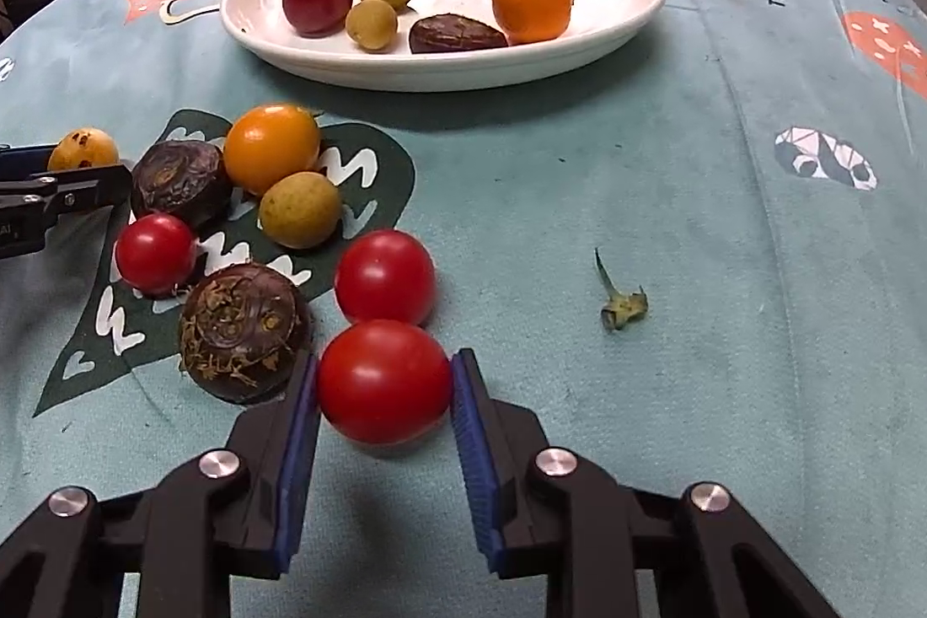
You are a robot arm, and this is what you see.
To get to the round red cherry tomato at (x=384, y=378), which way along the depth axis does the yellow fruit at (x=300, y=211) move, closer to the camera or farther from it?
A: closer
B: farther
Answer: A
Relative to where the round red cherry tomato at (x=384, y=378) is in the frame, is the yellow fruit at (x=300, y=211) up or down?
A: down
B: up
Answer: B
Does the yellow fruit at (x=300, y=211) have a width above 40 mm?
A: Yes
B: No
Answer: B
